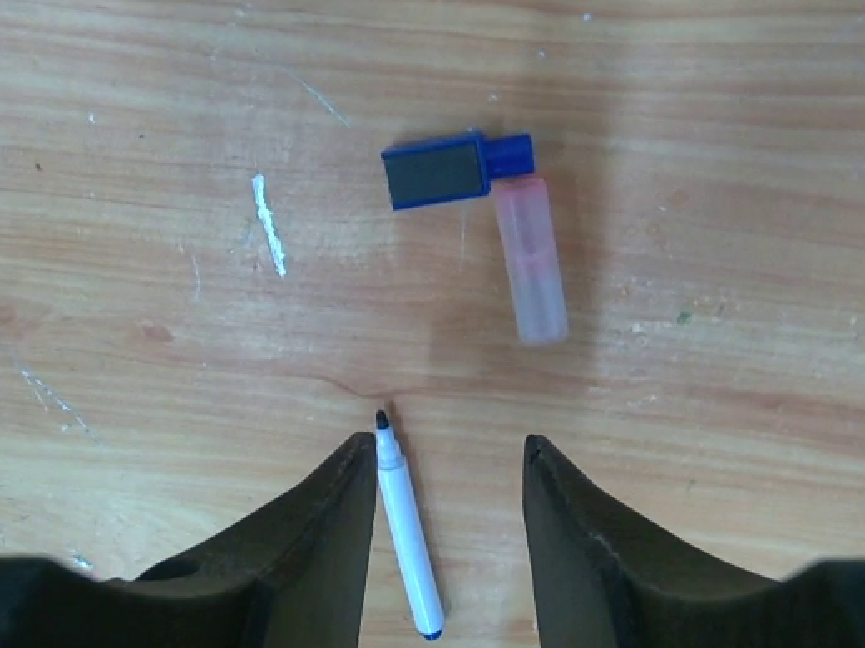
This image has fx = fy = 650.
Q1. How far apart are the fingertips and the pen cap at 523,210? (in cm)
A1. approx 5.9 centimetres

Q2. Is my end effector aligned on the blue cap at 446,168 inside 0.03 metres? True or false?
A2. False.

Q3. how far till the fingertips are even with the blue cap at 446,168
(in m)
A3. 0.043 metres along the approach axis.

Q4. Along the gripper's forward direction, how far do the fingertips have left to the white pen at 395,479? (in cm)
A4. Roughly 1.4 centimetres.

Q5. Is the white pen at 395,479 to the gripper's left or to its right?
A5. I'm going with left.

